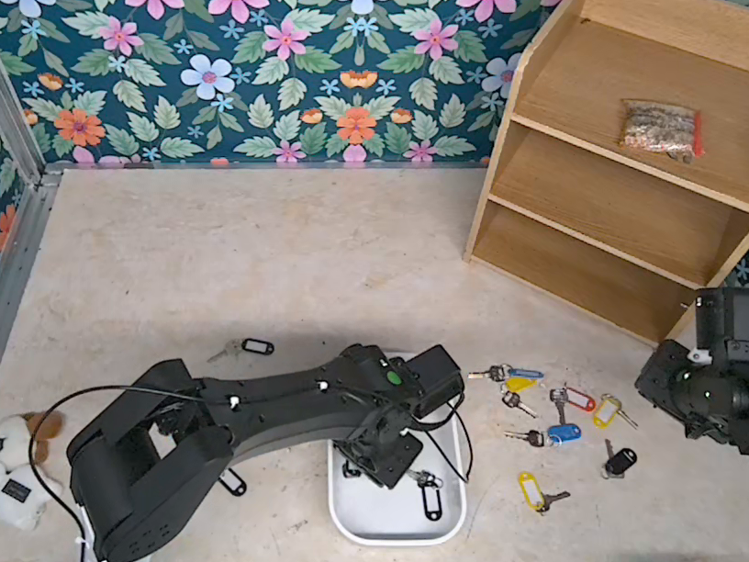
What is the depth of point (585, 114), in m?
0.84
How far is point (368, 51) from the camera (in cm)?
108.6
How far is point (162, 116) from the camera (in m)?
1.18
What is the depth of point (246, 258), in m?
1.10
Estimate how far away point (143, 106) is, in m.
1.16
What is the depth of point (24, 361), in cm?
98.5
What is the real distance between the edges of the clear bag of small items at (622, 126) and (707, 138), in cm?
9.7
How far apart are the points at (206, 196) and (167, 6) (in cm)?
32.9
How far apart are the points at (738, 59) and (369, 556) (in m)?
0.80
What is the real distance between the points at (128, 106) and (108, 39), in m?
0.14
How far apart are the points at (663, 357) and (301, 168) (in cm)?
70.7
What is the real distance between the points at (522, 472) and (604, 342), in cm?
24.8
